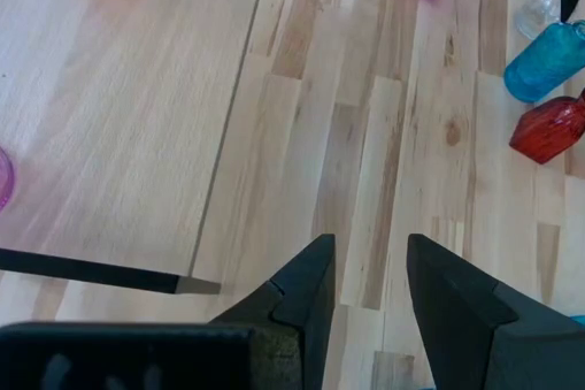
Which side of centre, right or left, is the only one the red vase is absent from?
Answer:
Left.
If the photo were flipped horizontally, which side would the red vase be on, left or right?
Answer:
Left.
